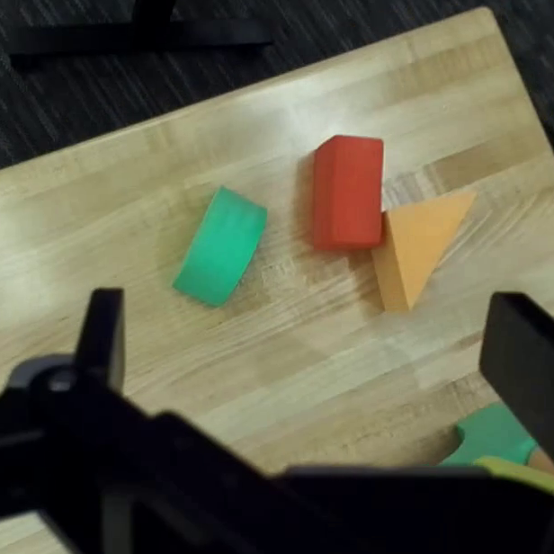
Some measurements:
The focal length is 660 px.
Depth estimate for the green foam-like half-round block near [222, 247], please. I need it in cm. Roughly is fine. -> 44 cm.
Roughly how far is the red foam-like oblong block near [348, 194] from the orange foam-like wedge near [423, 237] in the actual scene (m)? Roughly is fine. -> 0.06 m.
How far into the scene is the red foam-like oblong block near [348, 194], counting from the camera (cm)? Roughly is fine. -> 45 cm.
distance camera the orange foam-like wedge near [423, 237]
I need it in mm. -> 462 mm.
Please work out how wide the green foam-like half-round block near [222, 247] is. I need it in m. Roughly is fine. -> 0.04 m.
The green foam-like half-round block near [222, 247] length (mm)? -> 78 mm.
